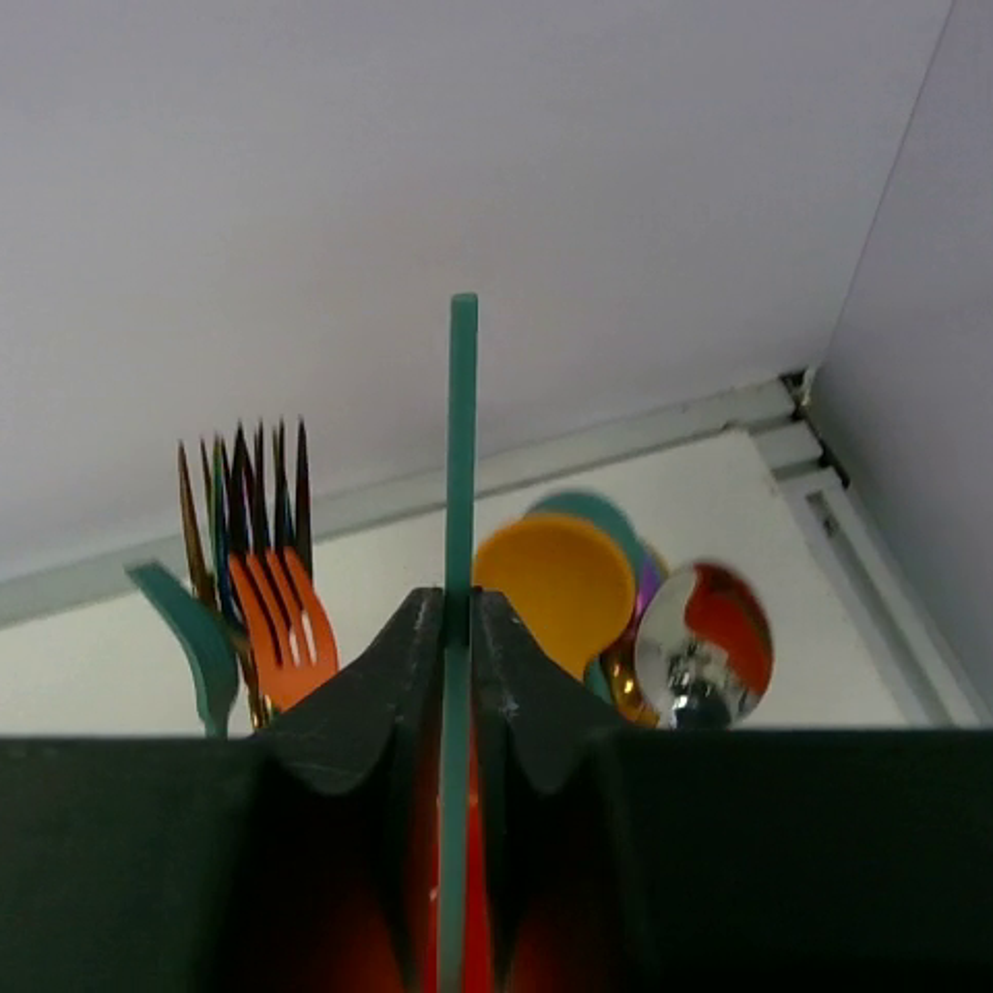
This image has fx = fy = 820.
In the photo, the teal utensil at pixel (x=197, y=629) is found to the left of the gripper.
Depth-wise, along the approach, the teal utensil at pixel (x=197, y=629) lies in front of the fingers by 0.03 m.
